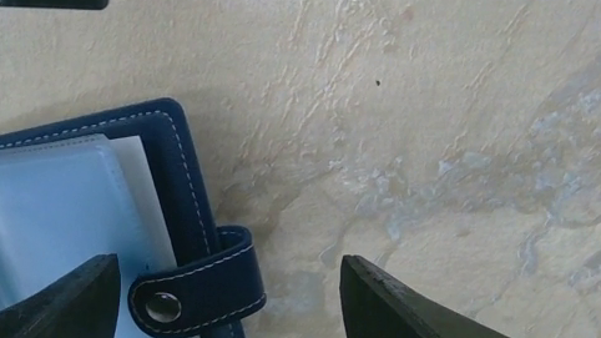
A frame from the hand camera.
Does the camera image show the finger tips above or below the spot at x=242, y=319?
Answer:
above
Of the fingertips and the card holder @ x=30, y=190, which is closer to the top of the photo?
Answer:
the card holder @ x=30, y=190
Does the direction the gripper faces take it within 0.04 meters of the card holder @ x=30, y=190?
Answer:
no
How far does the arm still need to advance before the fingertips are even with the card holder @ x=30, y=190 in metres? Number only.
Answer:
0.022
